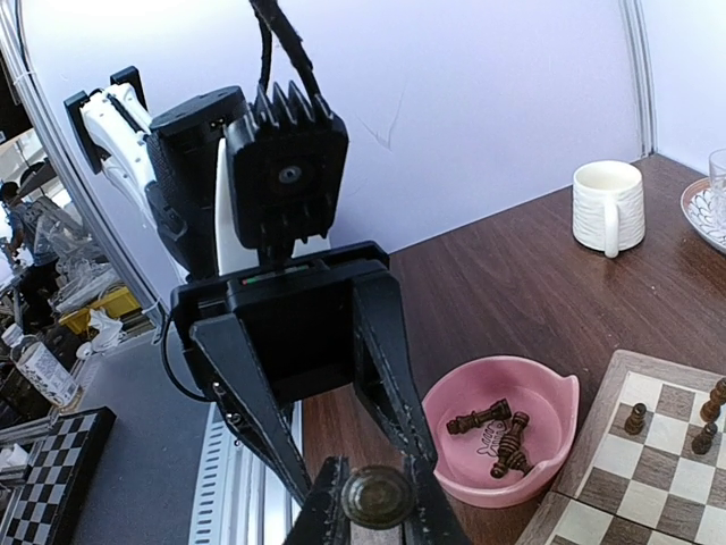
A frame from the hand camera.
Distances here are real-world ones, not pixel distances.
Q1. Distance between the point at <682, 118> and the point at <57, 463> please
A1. roughly 116.1 centimetres

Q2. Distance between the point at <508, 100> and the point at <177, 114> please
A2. roughly 53.8 centimetres

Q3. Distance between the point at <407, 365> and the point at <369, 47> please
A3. roughly 50.7 centimetres

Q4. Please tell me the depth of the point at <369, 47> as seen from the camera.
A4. Looks like 49.7 centimetres.

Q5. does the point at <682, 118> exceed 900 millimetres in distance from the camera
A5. nope

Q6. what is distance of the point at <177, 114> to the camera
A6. Around 18.6 centimetres.

